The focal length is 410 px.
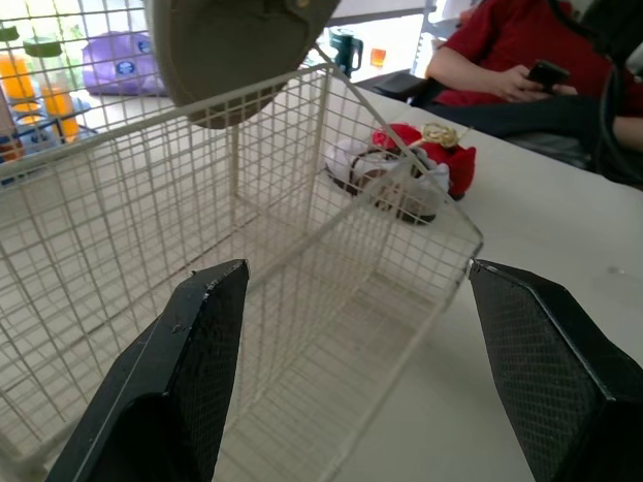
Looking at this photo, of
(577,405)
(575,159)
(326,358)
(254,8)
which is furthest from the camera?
(575,159)

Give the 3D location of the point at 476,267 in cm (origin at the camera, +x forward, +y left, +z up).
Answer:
(10.0, -3.8, -0.7)

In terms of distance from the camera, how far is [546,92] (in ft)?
2.769

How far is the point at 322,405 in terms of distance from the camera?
27.8 cm

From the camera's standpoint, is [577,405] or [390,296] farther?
[390,296]

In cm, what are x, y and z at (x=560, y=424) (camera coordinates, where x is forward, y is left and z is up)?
(6.3, -3.8, -2.9)

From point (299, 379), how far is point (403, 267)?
0.527ft

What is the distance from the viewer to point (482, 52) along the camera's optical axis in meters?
0.977

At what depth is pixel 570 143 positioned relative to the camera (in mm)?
774

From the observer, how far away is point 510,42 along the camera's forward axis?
37.20 inches

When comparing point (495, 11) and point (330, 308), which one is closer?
point (330, 308)

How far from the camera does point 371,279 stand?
381 millimetres

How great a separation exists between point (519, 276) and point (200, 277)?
64 mm

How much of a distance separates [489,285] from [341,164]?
0.377 metres

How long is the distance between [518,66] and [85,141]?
3.109 ft

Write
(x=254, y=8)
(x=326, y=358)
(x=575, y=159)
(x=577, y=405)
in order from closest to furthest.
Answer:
1. (x=577, y=405)
2. (x=254, y=8)
3. (x=326, y=358)
4. (x=575, y=159)

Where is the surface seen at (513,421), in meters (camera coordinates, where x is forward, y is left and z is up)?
(0.078, -0.037, -0.035)

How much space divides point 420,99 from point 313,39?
793 mm

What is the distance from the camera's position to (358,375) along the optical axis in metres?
0.300

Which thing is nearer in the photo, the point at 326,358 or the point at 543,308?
the point at 543,308

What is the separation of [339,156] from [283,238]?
0.141m

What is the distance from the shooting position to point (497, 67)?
0.962 metres

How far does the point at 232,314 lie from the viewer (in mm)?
85
